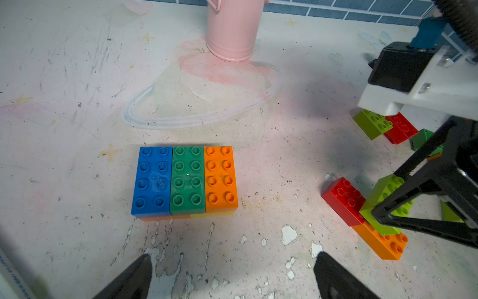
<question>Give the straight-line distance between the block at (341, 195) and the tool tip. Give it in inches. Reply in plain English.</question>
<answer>Straight-line range from the fingertips to the block at (341, 195): 6.6 inches.</answer>
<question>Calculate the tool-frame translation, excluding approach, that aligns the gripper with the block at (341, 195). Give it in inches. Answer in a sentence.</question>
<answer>The in-plane displacement from the gripper axis to the block at (341, 195) amounts to 5.1 inches right and 1.6 inches down.</answer>
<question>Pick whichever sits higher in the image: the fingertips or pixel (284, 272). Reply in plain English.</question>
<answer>In the image, the fingertips appear higher than pixel (284, 272).</answer>
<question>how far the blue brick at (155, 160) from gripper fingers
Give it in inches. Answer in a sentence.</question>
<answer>Measured at the fingertips, my distance to the blue brick at (155, 160) is 4.7 inches.</answer>
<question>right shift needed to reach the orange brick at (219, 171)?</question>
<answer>nope</answer>
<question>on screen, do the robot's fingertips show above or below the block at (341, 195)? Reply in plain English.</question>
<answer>The robot's fingertips appear below the block at (341, 195) in the photo.</answer>
